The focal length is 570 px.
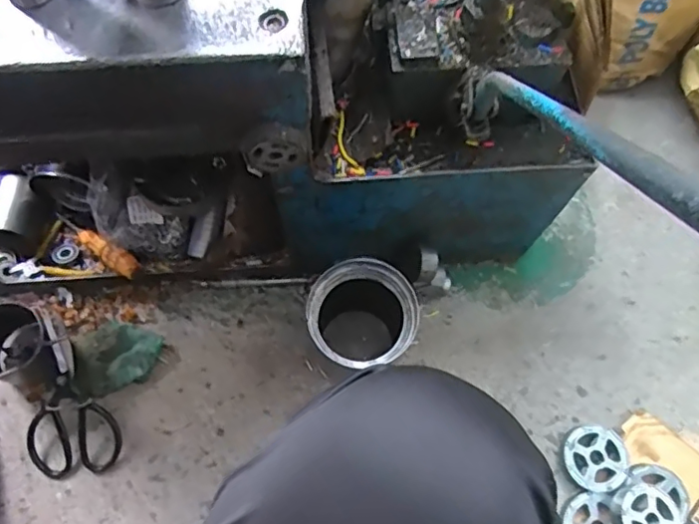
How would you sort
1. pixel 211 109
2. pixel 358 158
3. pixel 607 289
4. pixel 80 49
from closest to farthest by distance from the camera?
1. pixel 80 49
2. pixel 211 109
3. pixel 358 158
4. pixel 607 289

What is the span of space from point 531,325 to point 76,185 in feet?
2.066

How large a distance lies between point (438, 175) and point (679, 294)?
467 millimetres

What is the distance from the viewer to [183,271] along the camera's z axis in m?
0.777

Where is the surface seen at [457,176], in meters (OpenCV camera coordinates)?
(0.109, -0.086, 0.581)

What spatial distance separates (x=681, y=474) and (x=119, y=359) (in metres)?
0.723

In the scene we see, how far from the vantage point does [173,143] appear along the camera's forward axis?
1.587ft

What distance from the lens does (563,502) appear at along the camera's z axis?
0.700 metres

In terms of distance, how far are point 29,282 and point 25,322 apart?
5.3 cm

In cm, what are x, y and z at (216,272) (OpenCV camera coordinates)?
(-18.1, 1.4, 78.1)

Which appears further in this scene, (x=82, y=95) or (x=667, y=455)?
(x=667, y=455)

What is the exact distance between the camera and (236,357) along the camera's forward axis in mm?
774

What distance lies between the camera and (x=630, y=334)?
0.796m

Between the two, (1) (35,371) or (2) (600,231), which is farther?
(2) (600,231)

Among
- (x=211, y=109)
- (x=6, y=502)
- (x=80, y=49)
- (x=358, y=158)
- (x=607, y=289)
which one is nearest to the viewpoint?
(x=80, y=49)

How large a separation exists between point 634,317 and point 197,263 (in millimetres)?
606

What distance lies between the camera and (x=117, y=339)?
733 mm

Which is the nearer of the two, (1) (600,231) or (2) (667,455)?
(2) (667,455)

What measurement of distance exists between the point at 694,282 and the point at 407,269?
425mm

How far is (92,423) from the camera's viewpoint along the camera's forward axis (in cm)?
73.0

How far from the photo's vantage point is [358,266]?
63.6cm

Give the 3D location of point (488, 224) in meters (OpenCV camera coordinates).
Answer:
(0.166, -0.045, 0.686)

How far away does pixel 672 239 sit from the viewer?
2.755 ft
